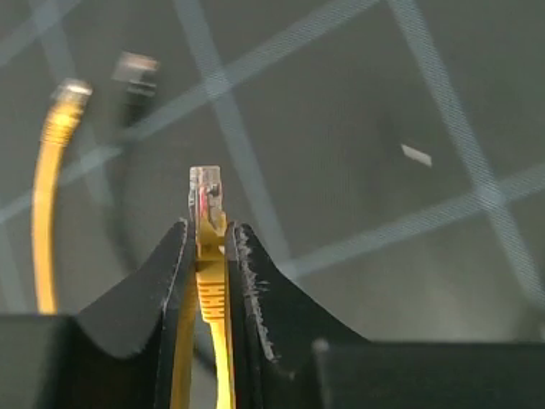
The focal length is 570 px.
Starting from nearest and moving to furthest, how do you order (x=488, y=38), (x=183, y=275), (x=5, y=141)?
1. (x=183, y=275)
2. (x=488, y=38)
3. (x=5, y=141)

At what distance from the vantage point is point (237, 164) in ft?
0.997

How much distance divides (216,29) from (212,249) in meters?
0.204

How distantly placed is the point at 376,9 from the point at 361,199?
0.296 ft

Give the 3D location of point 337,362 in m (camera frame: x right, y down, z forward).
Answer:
(0.004, 0.010, 0.036)

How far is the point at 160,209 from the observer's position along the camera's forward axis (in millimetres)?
329

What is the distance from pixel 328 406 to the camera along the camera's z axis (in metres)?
0.039

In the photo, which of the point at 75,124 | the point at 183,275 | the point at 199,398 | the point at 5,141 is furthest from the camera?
the point at 5,141

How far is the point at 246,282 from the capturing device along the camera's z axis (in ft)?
0.329

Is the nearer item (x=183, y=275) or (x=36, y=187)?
(x=183, y=275)

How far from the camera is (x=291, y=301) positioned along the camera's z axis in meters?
0.093

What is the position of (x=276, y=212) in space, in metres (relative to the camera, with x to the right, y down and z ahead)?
(0.002, 0.004, 0.295)

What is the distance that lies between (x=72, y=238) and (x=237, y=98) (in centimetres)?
15.1

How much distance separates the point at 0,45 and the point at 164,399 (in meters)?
0.395

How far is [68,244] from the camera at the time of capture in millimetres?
365

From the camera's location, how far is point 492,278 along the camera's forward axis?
0.252 meters

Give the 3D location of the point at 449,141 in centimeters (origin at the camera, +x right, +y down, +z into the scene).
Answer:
(7.8, -2.8, 25.5)

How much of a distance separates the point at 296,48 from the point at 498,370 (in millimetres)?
265

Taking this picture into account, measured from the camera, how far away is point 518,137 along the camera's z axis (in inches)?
9.58

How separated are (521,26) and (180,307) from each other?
0.694 feet

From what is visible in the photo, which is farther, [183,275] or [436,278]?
[436,278]

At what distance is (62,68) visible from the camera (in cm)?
36.1
